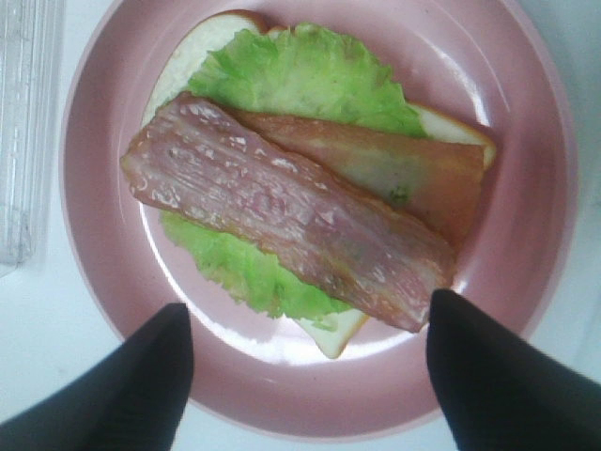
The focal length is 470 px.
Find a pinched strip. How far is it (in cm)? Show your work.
Pixel: (192, 163)
Edges: (268, 251), (318, 164)
Apparent size = sqrt((318 - 268)^2 + (251 - 164)^2) = 100 px
Real size: about 4.1 cm
Distance from the camera = focal length * real size / apparent size = 470 * 4.1 / 100 = 19.3 cm
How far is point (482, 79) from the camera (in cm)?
17.4
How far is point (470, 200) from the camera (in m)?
0.158
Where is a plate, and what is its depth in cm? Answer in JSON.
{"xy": [468, 58], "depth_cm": 17.5}
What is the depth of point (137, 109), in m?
0.217
